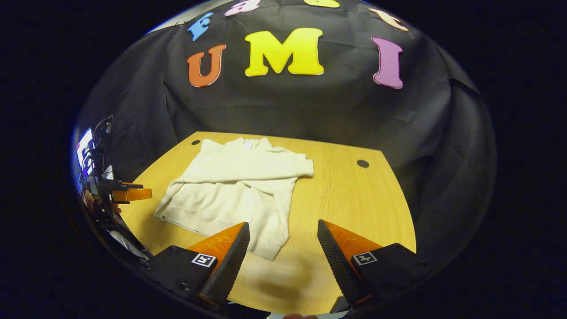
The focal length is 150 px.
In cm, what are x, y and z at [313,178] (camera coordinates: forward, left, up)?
(47.2, -9.9, -6.0)

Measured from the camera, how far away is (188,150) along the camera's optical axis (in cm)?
63.5

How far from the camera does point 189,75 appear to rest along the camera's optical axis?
57.6 centimetres

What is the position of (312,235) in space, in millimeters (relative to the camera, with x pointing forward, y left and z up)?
(296, -68, -197)

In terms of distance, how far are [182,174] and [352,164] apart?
2.301 ft

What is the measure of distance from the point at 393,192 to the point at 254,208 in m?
0.475

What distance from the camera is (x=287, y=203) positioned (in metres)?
0.372

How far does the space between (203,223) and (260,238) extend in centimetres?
15.8

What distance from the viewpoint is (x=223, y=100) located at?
659mm

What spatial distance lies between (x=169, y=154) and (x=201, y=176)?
39.6 cm

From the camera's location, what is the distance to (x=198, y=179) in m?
0.431

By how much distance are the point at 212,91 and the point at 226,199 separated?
0.677 meters

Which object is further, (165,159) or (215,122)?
(215,122)

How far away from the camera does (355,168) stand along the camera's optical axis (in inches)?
20.35

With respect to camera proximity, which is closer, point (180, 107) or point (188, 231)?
point (188, 231)

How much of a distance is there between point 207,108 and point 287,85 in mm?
506

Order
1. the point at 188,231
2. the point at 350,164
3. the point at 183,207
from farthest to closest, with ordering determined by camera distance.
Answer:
the point at 350,164, the point at 183,207, the point at 188,231

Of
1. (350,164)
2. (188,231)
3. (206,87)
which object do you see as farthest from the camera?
(206,87)

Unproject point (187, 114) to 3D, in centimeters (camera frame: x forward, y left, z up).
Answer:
(76.5, 67.6, 38.7)

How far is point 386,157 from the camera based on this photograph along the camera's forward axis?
0.648 m

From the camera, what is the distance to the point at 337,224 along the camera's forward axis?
31.9cm

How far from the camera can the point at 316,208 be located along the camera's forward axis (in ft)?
1.206

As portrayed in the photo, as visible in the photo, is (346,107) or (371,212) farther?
(346,107)
